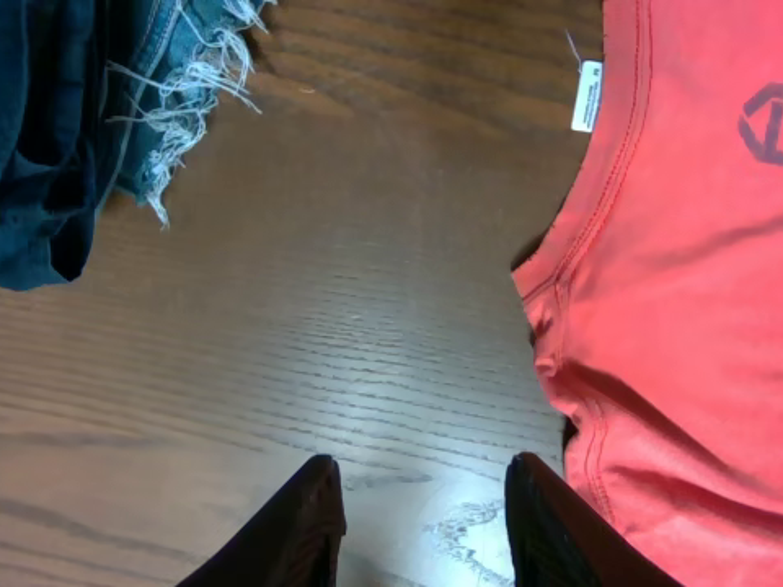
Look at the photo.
fingertip approach offset of the coral-red garment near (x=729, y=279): 17.3 centimetres
the coral-red garment sideways correction: right by 15.6 centimetres
